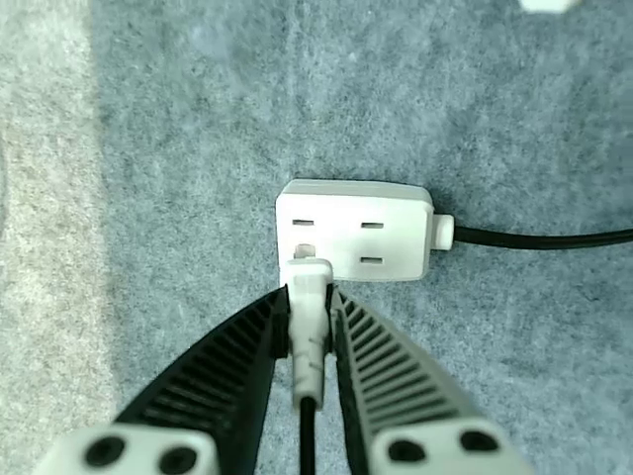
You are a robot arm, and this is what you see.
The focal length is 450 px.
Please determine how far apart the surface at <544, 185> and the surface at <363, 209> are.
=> roughly 0.067 metres
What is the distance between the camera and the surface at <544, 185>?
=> roughly 0.160 metres
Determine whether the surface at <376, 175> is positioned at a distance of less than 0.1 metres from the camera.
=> no
